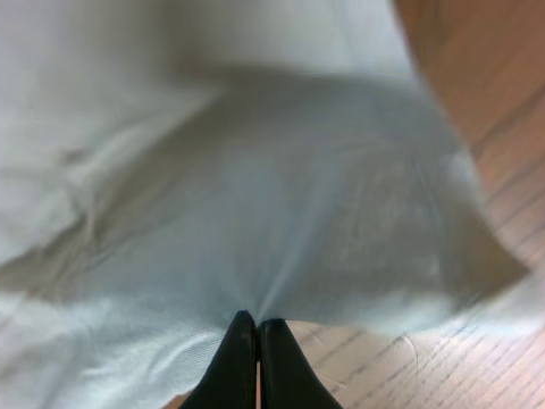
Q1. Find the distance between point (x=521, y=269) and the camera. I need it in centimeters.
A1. roughly 18.6 centimeters

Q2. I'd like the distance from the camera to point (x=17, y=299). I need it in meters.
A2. roughly 0.215 meters

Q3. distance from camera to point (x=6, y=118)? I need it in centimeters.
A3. roughly 18.4 centimeters

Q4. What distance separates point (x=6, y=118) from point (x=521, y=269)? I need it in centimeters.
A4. roughly 27.2 centimeters

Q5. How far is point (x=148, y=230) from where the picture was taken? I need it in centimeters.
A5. roughly 19.5 centimeters

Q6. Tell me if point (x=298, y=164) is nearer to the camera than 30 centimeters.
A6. yes

